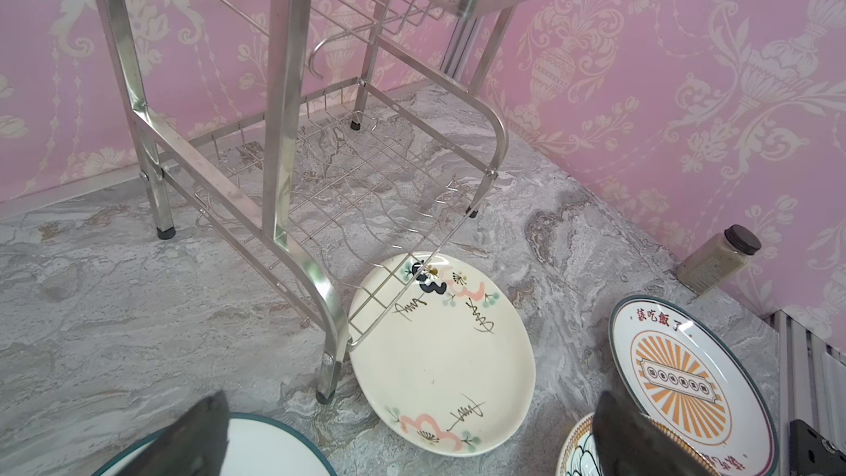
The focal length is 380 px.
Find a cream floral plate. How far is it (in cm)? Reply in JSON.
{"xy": [442, 363], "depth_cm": 38.9}
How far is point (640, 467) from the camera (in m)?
0.08
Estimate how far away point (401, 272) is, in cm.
43.7
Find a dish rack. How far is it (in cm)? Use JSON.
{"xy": [342, 170], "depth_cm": 53.9}
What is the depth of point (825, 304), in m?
0.59
